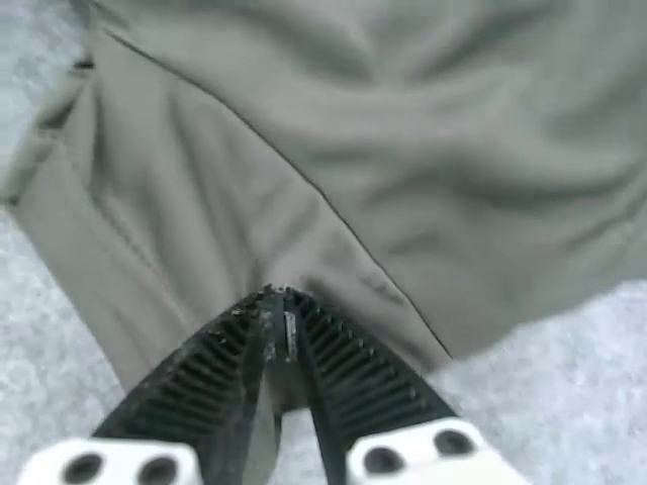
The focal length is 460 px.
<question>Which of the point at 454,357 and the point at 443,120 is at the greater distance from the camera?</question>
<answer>The point at 454,357.</answer>
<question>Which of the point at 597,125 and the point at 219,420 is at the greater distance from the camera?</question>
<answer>The point at 597,125.</answer>
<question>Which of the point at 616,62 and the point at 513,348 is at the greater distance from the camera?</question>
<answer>The point at 513,348.</answer>
